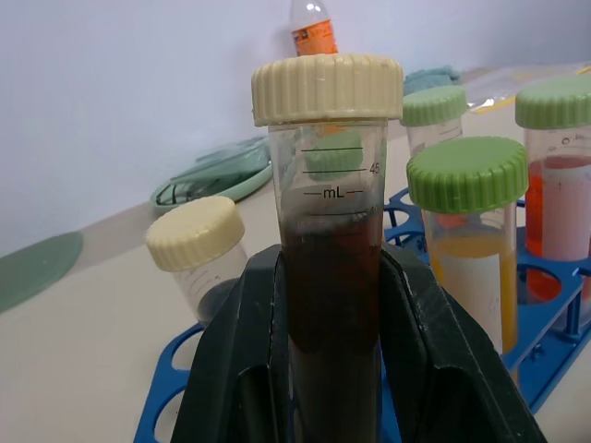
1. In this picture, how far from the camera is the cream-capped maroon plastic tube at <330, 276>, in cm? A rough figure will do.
About 8 cm.
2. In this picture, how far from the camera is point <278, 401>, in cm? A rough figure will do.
About 6 cm.
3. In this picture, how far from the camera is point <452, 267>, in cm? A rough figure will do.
About 12 cm.
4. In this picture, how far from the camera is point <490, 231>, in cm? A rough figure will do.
About 11 cm.
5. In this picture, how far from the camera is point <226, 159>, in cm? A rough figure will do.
About 50 cm.
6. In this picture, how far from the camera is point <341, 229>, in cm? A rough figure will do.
About 8 cm.
